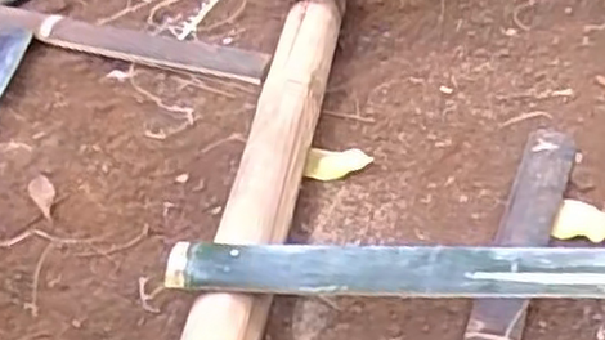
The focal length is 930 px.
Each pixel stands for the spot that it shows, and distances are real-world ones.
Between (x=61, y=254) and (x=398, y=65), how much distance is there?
371 mm

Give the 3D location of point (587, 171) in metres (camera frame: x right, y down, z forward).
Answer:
(0.236, 0.002, 0.759)

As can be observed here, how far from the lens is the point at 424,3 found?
0.99m

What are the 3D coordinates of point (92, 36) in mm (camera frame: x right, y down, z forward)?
(-225, -143, 1016)

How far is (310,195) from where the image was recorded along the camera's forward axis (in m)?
0.79

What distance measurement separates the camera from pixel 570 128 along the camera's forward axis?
800 millimetres

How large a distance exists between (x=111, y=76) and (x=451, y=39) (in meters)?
0.35

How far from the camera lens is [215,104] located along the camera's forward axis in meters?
0.90

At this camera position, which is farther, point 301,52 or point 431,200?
point 301,52

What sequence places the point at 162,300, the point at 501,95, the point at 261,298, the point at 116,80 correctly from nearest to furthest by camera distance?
1. the point at 261,298
2. the point at 162,300
3. the point at 501,95
4. the point at 116,80

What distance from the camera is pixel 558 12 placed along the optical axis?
935mm

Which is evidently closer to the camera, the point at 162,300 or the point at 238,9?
the point at 162,300

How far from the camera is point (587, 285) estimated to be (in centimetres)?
59.1

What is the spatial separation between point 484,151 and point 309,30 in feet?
0.72

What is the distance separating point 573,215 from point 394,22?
33.2cm

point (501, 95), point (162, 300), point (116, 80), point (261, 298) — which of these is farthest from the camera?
point (116, 80)

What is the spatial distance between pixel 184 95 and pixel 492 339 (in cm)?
42.2

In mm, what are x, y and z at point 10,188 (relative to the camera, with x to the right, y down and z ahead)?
(-255, 16, 837)

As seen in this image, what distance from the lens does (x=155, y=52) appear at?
3.205 ft

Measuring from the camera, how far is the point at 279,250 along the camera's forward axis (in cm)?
64.9

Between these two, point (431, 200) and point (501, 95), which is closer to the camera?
point (431, 200)

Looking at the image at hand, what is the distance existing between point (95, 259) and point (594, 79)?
18.34 inches

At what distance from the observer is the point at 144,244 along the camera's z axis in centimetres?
77.8
